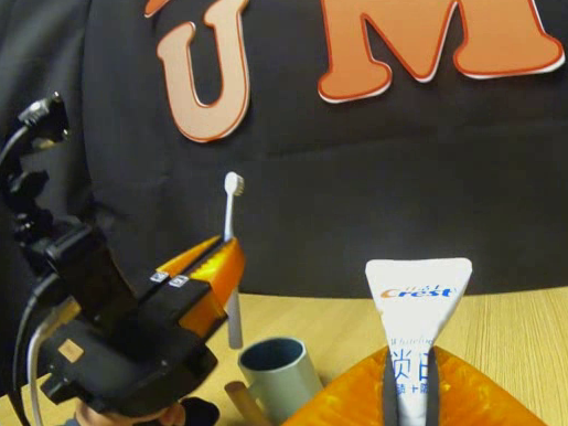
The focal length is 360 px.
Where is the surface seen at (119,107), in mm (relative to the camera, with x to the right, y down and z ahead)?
(-447, -284, 809)

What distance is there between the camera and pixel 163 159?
32.02 inches

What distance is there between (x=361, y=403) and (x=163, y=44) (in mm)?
857

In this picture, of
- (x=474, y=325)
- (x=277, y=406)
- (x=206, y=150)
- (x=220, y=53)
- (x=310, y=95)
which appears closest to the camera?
(x=277, y=406)

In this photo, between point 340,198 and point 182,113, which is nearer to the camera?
point 340,198

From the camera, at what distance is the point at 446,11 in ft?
1.202

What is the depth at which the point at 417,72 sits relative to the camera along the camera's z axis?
426 mm

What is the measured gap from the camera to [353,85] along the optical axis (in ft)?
1.613

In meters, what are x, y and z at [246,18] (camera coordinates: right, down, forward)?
(-0.100, -0.397, 0.567)

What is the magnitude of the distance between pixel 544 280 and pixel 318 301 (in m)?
0.425

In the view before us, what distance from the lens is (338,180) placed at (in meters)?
0.570

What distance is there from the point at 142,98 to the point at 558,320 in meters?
0.965

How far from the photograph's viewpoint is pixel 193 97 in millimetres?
703

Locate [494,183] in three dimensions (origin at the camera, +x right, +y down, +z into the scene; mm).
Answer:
(290, -46, 425)

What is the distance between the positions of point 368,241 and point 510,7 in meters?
0.467

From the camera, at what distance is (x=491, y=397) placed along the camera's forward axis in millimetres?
86

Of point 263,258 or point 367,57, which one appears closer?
point 367,57

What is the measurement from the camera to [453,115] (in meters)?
0.423

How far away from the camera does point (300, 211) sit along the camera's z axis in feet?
2.092

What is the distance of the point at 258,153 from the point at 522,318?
0.534 m

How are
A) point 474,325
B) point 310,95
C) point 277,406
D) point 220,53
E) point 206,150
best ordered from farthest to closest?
point 206,150 → point 220,53 → point 310,95 → point 474,325 → point 277,406

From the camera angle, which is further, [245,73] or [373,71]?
[245,73]

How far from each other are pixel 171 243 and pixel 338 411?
2.585 ft
